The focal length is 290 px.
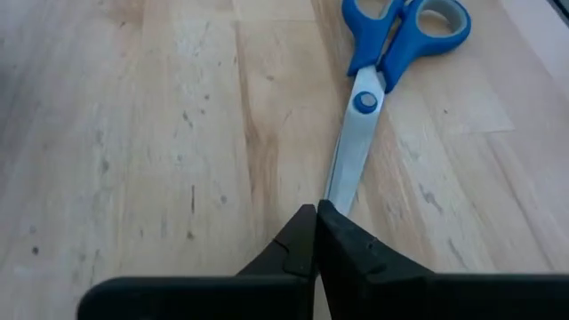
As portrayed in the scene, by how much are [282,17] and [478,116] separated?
120mm

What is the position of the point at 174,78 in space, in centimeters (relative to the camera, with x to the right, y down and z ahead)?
(-5.2, -3.9, 13.4)

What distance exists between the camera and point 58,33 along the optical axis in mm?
136

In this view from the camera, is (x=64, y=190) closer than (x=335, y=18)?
Yes

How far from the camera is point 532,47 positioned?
0.185 metres

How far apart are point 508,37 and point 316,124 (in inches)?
6.07

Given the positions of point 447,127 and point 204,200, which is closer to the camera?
point 204,200

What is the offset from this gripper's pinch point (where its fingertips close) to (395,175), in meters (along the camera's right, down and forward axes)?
(0.038, -0.013, 0.018)

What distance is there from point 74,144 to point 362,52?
0.136m

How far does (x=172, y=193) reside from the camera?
110 millimetres

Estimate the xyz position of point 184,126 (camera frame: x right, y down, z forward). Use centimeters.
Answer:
(-4.4, -1.6, 12.4)

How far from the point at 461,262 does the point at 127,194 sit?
134 millimetres

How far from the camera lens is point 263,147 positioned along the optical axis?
12.5 cm

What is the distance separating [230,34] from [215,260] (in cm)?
11.4

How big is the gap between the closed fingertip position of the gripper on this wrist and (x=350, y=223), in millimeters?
25

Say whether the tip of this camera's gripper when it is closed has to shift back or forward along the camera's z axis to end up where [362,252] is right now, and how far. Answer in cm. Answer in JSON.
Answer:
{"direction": "back", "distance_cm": 4.2}

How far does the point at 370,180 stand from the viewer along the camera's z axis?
0.410 feet

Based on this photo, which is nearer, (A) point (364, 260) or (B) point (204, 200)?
(A) point (364, 260)

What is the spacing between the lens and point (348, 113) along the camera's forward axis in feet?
0.433

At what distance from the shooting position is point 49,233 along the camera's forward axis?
9.8 cm

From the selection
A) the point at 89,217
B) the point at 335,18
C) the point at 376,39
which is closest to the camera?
the point at 89,217

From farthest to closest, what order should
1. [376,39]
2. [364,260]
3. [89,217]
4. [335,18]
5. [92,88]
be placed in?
[335,18] > [376,39] > [92,88] > [89,217] > [364,260]

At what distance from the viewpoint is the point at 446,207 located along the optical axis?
0.125m

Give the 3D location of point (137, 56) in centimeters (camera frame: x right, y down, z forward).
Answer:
(-7.2, -5.1, 13.7)

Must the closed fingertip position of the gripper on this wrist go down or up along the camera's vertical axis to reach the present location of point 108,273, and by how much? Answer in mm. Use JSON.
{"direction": "down", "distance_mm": 18}

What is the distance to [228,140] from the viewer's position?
124 millimetres

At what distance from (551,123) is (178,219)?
0.197m
